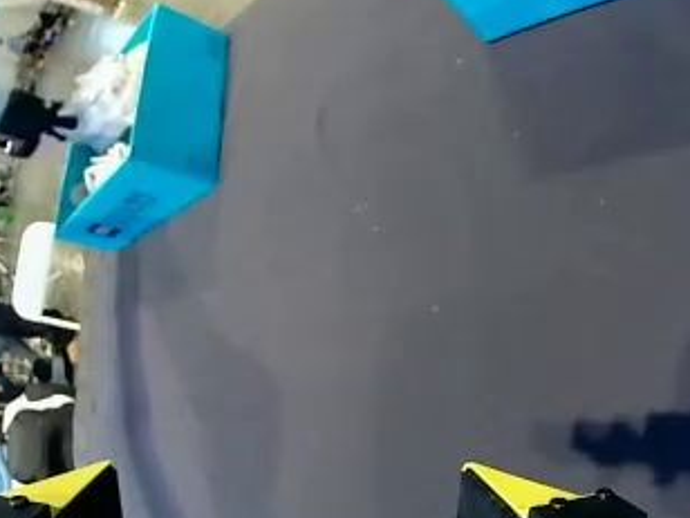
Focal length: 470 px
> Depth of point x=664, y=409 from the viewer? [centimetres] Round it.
Around 24cm
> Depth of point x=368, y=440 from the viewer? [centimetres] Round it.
Around 39cm
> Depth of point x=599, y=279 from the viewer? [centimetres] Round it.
Around 29cm
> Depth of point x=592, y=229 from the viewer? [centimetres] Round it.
Around 30cm
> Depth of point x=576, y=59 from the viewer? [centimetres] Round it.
Around 32cm
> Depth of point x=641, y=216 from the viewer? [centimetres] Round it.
Around 28cm
